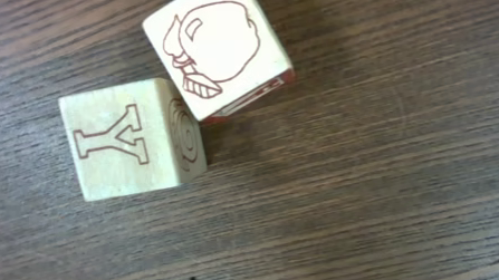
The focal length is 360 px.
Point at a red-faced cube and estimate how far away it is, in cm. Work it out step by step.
Position in the image: (210, 31)
Edge pixels: (170, 74), (266, 19)
Size in pixels = sqrt((266 - 170)^2 + (74 - 19)^2) = 111 px
True size: about 2.9 cm
Depth = focal length * true size / size in pixels = 360 * 2.9 / 111 = 9.4 cm
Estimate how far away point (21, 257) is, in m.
0.138
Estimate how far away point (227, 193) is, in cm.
13.1
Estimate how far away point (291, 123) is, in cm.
12.6
